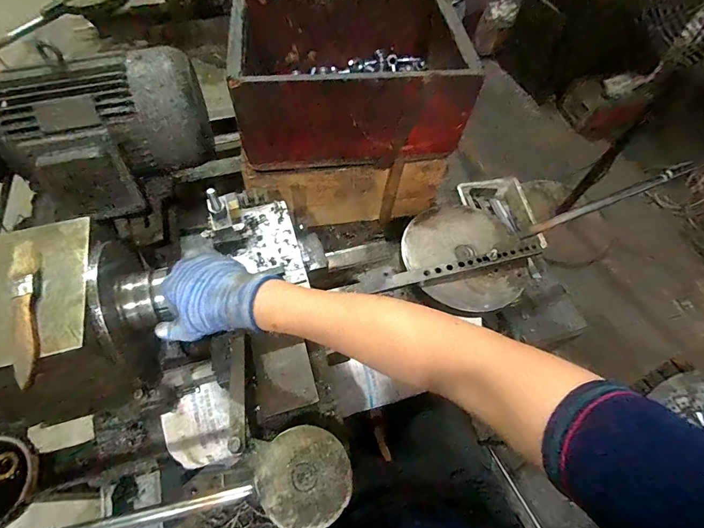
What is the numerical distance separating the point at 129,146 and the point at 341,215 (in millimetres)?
384

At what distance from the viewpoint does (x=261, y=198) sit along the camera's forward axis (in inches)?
22.60

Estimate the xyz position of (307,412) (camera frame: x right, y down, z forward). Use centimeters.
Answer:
(-5.5, 18.2, 45.0)

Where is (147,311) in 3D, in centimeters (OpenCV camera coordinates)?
(-22.8, 5.3, 40.1)

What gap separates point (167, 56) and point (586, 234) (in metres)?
1.66

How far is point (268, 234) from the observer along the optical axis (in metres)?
0.51

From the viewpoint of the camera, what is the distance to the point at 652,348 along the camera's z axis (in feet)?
5.18

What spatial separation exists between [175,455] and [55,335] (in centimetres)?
32.8

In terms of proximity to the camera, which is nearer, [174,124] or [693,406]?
[174,124]

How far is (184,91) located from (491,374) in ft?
1.92

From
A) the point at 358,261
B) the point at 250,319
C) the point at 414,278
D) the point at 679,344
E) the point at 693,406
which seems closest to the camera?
the point at 250,319

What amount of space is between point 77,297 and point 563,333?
719 mm

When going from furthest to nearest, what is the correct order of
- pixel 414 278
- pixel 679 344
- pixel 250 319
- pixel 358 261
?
1. pixel 679 344
2. pixel 358 261
3. pixel 414 278
4. pixel 250 319

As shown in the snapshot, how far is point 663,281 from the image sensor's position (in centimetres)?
166.2

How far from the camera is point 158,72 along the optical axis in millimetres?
552

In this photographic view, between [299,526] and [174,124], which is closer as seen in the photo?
[299,526]

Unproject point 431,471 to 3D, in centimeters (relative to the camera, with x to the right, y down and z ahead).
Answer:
(11.4, 30.0, 54.0)

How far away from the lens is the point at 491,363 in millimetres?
278

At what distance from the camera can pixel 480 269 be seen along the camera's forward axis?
566 mm

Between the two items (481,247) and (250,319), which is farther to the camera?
(481,247)

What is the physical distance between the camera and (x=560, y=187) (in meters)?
1.70

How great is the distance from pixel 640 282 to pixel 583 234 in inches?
12.92

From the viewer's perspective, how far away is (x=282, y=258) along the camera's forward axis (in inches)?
19.48
